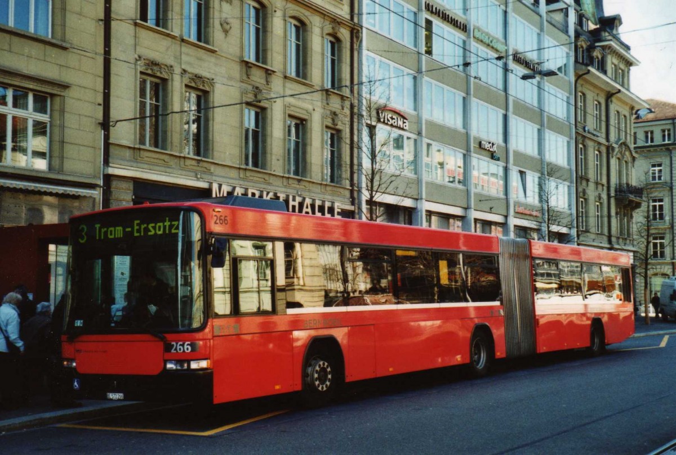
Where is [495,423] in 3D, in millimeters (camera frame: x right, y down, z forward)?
(1957, 2444, 10398)

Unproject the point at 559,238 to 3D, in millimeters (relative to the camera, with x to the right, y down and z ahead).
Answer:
(12339, 629, 46688)

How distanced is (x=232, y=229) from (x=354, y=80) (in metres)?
19.3

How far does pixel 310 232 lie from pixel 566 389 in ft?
17.3

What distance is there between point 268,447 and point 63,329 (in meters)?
3.68

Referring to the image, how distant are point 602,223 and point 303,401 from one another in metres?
44.0

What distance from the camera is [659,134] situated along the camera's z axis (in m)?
78.8

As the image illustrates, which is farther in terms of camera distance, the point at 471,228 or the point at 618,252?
the point at 471,228

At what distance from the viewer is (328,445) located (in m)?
9.05

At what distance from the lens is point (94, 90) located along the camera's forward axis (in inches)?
782

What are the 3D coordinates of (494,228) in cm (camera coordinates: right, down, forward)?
(741, 3, 3966)

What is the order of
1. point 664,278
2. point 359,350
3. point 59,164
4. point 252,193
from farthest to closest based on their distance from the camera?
point 664,278 > point 252,193 > point 59,164 > point 359,350

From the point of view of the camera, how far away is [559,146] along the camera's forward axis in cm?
4675

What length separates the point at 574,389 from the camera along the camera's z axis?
46.1 ft

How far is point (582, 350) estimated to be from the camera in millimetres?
25234

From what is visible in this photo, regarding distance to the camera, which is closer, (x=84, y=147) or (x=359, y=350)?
(x=359, y=350)

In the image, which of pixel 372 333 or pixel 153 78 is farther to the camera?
pixel 153 78

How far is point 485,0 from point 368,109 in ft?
49.5

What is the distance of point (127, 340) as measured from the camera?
10.4m

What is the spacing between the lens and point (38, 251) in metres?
15.2

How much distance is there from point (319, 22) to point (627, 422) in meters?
20.1

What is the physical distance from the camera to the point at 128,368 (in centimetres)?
1038

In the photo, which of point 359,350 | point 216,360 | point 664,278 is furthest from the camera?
point 664,278
